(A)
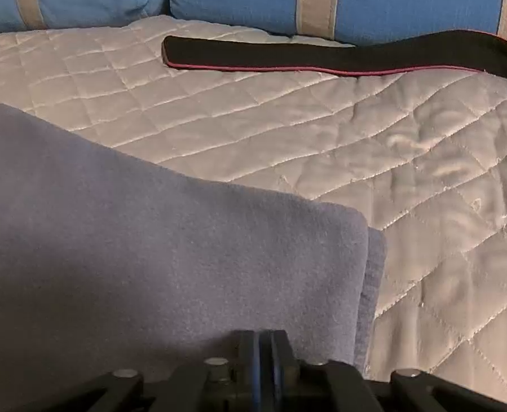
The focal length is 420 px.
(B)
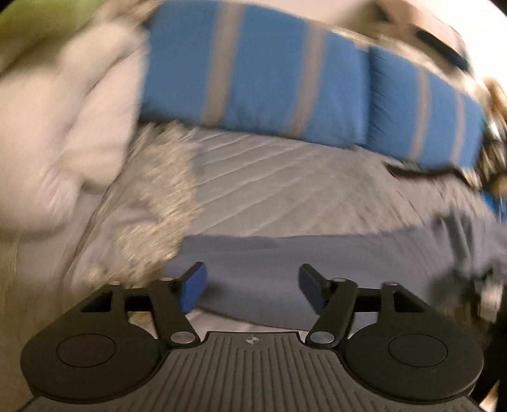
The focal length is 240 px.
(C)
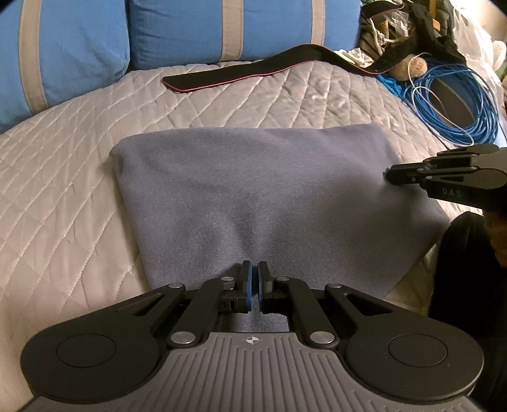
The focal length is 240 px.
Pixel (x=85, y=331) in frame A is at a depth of 5.6 inches.
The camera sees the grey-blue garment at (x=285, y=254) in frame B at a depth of 11.9 inches.
